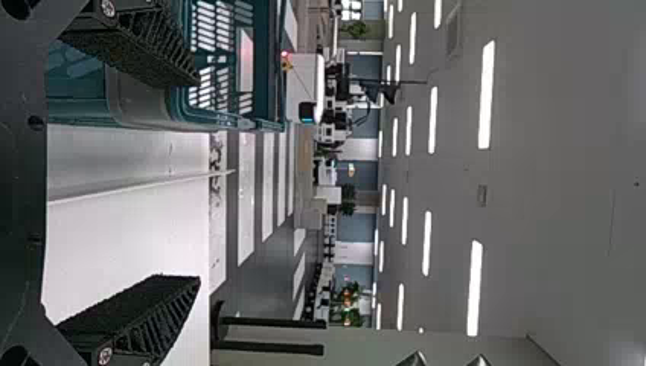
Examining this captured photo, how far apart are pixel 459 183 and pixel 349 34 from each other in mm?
8315

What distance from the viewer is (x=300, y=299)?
803.0cm

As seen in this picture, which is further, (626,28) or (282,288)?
(282,288)

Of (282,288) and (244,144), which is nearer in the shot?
(244,144)

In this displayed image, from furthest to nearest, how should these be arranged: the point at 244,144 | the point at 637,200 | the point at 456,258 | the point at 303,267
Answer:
the point at 303,267
the point at 456,258
the point at 244,144
the point at 637,200

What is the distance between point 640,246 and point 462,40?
3955mm

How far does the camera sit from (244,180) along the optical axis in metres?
3.291

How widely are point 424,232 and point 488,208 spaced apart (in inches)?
113.36

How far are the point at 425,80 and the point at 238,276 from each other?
5706mm

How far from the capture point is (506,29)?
11.766 ft

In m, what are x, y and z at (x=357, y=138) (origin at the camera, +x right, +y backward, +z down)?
(1.226, -11.909, -1.563)

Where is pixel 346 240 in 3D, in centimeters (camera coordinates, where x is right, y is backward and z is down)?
(86.0, -1215.6, 215.8)

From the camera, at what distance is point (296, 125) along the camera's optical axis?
6.381 meters

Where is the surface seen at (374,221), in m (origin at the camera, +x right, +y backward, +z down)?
(1.833, -11.933, 1.459)

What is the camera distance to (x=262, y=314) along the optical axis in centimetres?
425.5

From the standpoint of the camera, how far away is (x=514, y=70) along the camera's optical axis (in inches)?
133.67

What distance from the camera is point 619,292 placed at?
2.009 m

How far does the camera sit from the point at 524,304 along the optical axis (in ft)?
9.886

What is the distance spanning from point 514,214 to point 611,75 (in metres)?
1.536

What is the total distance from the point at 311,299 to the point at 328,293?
0.767 metres

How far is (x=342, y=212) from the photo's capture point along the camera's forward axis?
39.766 ft

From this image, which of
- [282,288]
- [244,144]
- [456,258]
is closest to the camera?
[244,144]

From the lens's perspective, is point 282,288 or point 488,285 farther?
point 282,288
